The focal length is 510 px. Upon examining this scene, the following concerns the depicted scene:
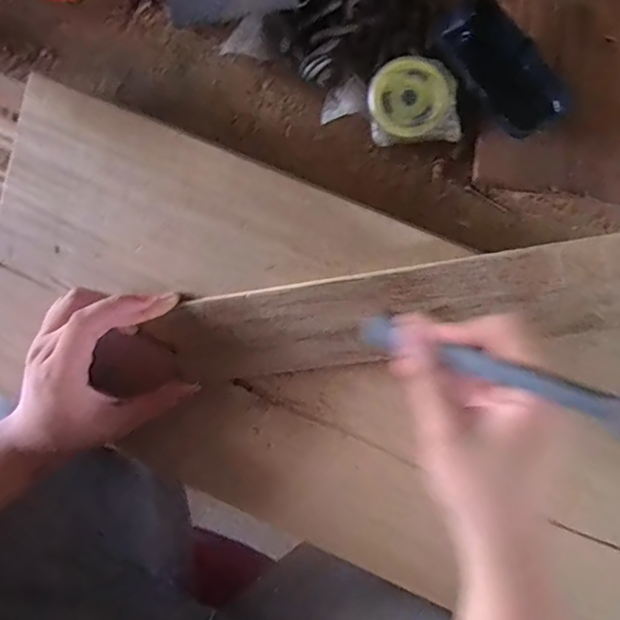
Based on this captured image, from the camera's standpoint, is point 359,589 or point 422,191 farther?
point 359,589

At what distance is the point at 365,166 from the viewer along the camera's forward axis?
1.316ft

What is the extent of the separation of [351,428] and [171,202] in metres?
0.216

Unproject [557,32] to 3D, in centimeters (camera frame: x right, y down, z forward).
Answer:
(19.2, -21.4, 36.2)

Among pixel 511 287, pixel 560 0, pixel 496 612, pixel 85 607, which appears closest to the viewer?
pixel 496 612

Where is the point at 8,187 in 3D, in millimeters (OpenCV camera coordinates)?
(-233, -97, 408)

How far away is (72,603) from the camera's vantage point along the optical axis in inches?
16.34

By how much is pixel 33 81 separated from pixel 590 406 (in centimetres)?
41.8

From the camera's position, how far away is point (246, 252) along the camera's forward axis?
1.236ft

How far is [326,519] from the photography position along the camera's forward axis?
0.443 meters

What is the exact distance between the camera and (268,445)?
1.377 feet

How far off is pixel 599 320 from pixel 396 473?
0.606ft

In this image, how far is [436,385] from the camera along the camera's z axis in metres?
0.297

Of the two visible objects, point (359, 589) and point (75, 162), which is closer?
point (75, 162)

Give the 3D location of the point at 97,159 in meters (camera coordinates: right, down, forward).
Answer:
(-0.157, -0.113, 0.382)

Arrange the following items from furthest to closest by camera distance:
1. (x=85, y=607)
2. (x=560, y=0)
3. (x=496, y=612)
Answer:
(x=85, y=607)
(x=560, y=0)
(x=496, y=612)

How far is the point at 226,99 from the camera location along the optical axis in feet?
1.339

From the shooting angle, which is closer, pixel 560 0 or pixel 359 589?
pixel 560 0

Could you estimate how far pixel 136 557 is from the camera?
438 millimetres

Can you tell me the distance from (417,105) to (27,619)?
0.464 m

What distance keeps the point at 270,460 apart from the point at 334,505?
0.063 m

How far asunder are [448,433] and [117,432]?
248 mm

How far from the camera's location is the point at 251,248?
1.232ft
